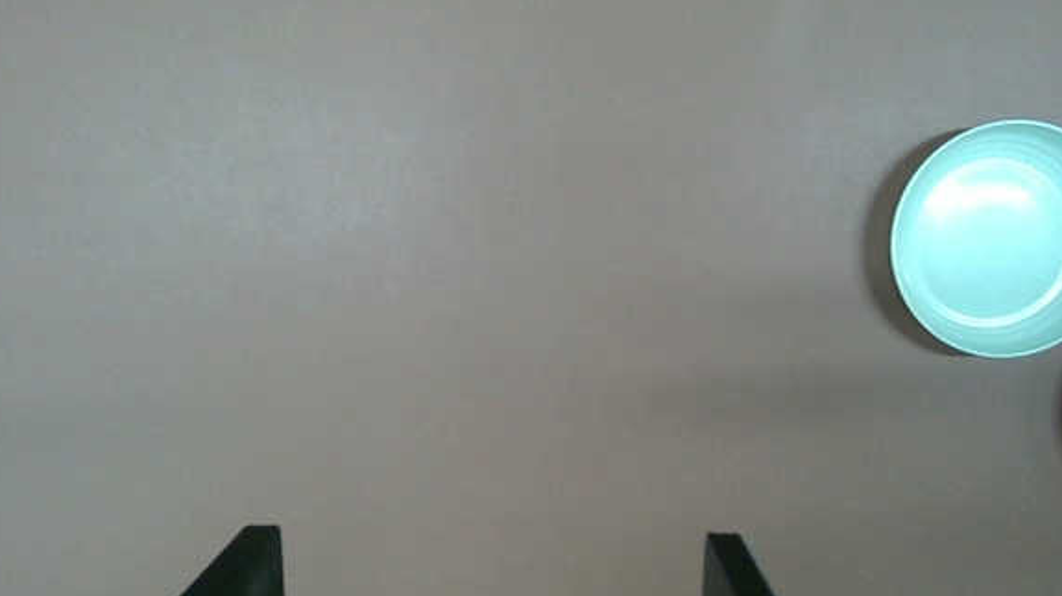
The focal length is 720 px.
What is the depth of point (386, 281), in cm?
62.3
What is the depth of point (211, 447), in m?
0.639
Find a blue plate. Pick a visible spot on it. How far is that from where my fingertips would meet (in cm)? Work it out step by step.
Where the fingertips would meet: at (494, 568), depth ≈ 16.4 cm
Blue plate: at (1007, 233), depth ≈ 61.3 cm
Forward = object depth - fingertip depth = 61.3 - 16.4 = 44.9 cm
Right of the fingertips ≈ 41.4 cm
Down from the fingertips ≈ -11.8 cm
Straight-line distance = √(forward² + right² + down²) = √(44.9² + 41.4² + (-11.8)²) = 62.2 cm
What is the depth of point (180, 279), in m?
0.624
